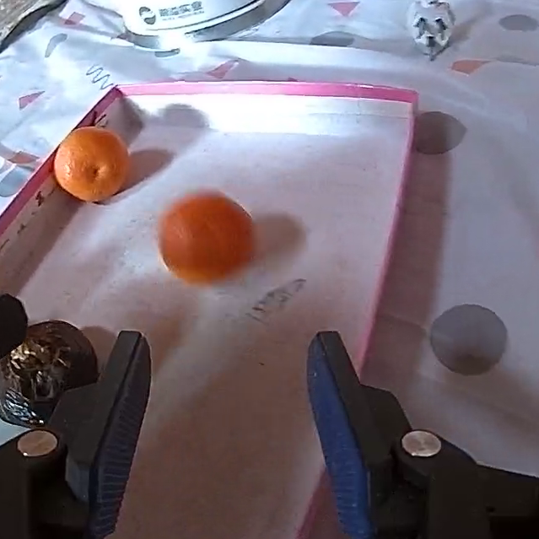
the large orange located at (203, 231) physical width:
3.9 centimeters
